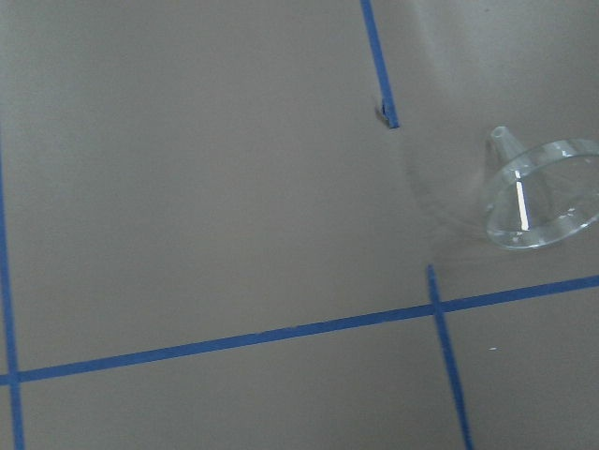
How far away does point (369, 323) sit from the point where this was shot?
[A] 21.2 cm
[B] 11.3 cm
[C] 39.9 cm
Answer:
C
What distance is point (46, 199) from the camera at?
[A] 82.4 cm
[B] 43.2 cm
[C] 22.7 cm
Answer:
B
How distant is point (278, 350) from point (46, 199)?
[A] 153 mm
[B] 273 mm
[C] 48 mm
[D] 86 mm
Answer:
B
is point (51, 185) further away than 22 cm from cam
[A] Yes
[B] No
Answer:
A
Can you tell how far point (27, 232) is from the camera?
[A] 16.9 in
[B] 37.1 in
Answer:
A
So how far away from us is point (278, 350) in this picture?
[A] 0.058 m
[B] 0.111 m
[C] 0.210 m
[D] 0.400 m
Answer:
D
